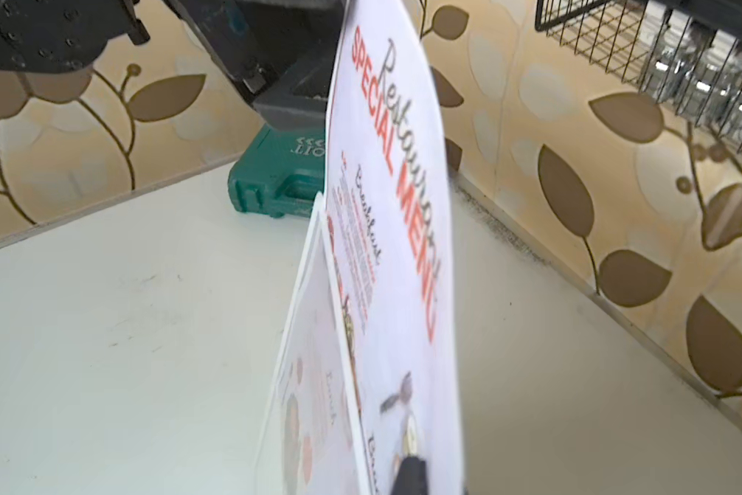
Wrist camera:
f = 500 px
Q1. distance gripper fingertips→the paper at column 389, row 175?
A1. The fingertips are 6.3 centimetres from the paper at column 389, row 175.

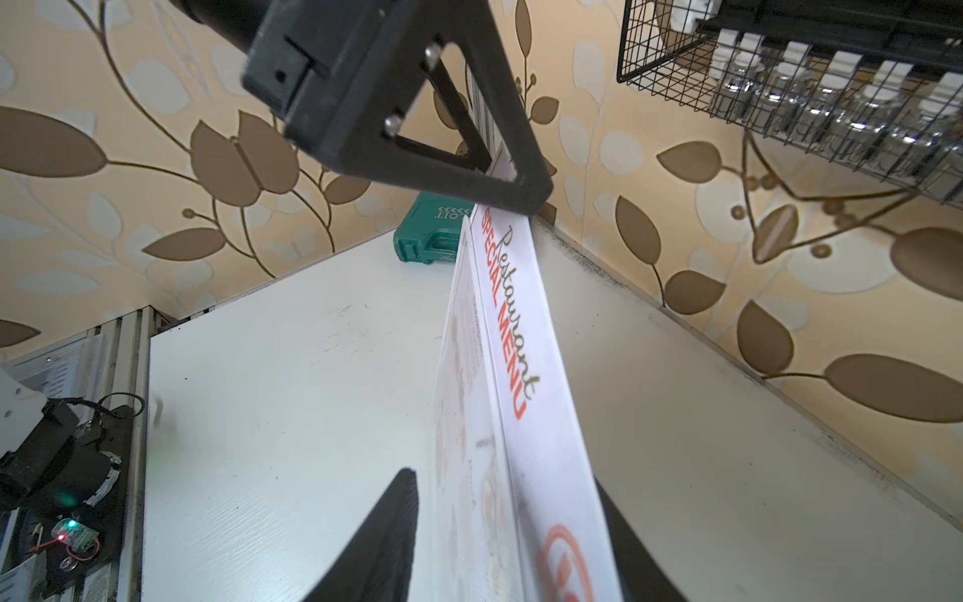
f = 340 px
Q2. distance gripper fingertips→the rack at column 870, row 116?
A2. The fingertips are 26.2 centimetres from the rack at column 870, row 116.

